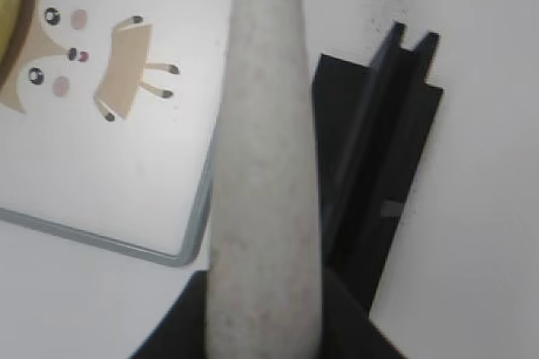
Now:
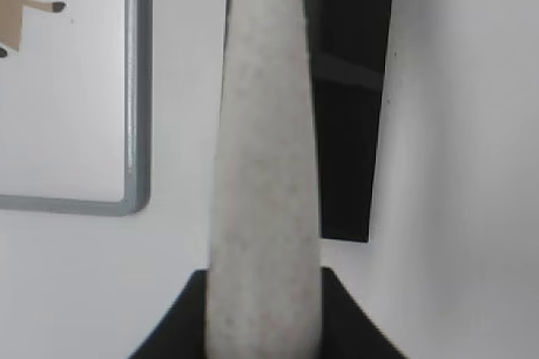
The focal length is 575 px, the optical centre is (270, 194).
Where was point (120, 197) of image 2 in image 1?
[176, 252]
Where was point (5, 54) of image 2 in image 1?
[112, 119]
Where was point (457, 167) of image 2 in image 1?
[444, 287]
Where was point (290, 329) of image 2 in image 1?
moved
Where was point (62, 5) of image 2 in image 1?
[171, 94]
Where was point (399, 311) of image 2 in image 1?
out of view
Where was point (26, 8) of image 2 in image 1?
[141, 89]
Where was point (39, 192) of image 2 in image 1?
[109, 233]
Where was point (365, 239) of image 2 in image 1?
hidden
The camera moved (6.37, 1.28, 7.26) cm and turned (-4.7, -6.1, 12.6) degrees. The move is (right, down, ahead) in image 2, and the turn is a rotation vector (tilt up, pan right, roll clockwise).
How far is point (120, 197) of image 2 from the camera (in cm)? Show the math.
In image 1: (176, 252)
Lens distortion: small
Corrected for the turn = (176, 252) rotated by (4.7, 6.1, -12.6) degrees = (247, 217)
Parallax in x = 247 - 120 = 127 px
Pixels from centre = 247 - 270 = -23 px
Depth = (focal length · move right - pixels from centre · move ahead) / parallax = (575 · 6.37 - (-23) · 7.26) / 127 = (3662.75 - (-166.98)) / 127 = 3829.73 / 127 = 30.2 cm
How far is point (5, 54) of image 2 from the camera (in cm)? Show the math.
In image 1: (112, 119)
Lens distortion: small
Corrected for the turn = (112, 119) rotated by (4.7, 6.1, -12.6) degrees = (157, 103)
Parallax in x = 157 - 5 = 152 px
Pixels from centre = 157 - 270 = -113 px
Depth = (focal length · move right - pixels from centre · move ahead) / parallax = (575 · 6.37 - (-113) · 7.26) / 152 = (3662.75 - (-820.38)) / 152 = 4483.13 / 152 = 29.5 cm
